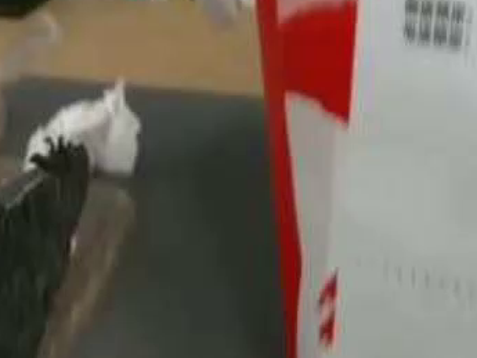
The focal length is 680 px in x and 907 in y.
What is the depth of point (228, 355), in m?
0.355
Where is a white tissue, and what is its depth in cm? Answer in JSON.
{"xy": [104, 123], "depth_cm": 49.5}
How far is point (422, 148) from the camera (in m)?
0.222
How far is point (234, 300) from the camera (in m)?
0.390
